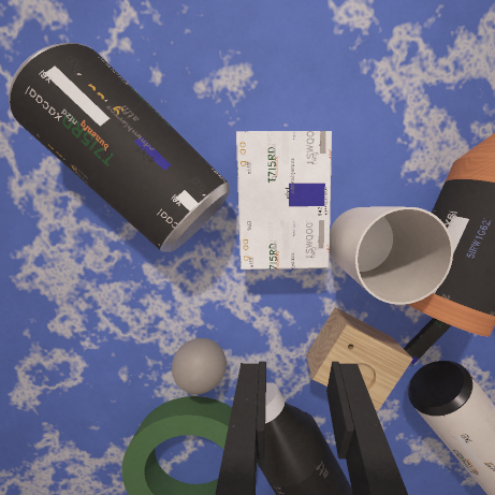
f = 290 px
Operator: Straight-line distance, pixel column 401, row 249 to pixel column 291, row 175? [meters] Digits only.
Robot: 0.104
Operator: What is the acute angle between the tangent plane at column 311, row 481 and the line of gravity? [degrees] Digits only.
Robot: 69
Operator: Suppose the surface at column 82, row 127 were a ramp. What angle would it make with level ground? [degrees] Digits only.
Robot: 1
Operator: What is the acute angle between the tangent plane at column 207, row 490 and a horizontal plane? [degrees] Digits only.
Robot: 90
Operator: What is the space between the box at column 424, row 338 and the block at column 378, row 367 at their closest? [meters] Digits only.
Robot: 0.013
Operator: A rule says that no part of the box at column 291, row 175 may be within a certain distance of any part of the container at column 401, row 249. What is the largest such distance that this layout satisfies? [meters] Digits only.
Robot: 0.005
